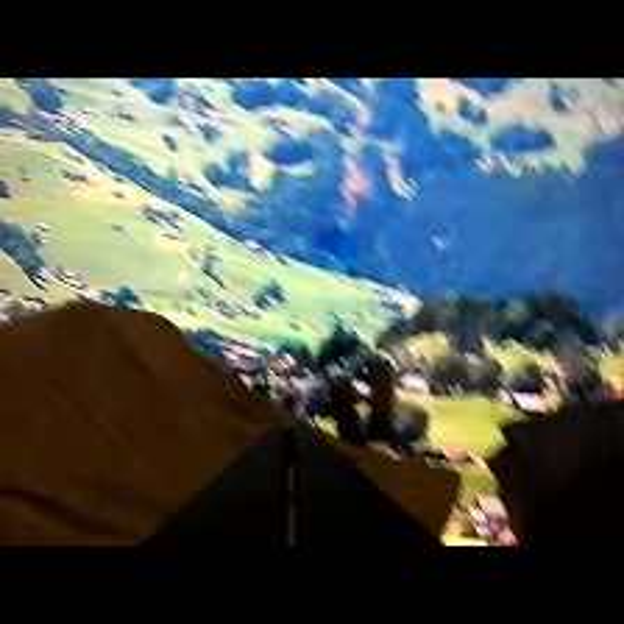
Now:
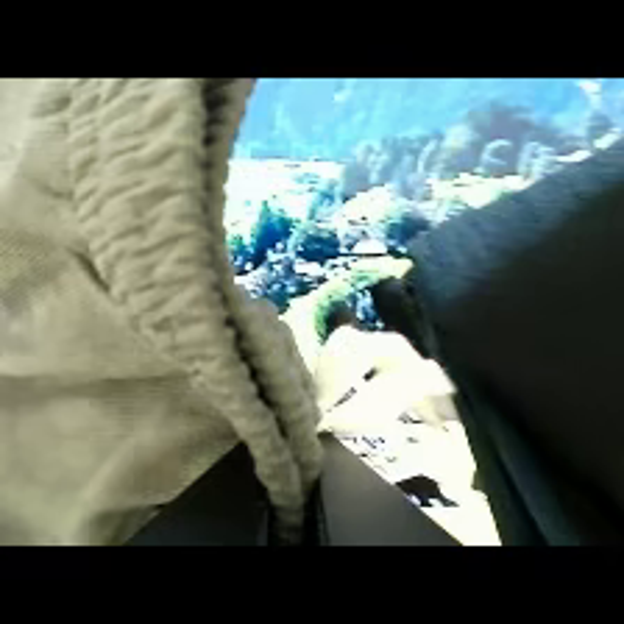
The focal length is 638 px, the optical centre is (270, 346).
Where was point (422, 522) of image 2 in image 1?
on the gripper
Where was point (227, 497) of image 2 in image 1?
on the gripper
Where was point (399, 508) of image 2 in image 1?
on the gripper
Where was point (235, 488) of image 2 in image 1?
on the gripper
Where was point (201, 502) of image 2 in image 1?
on the gripper
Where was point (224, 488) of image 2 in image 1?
on the gripper
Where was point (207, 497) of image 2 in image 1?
on the gripper
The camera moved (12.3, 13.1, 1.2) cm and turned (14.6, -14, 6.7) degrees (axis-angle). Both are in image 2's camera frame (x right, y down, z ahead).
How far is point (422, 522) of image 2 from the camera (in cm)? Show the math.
In image 1: it moves with the camera, so can't triangulate
Estimated depth ≈ 11.0 cm
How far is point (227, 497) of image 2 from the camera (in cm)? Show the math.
In image 1: it moves with the camera, so can't triangulate
Estimated depth ≈ 11.8 cm
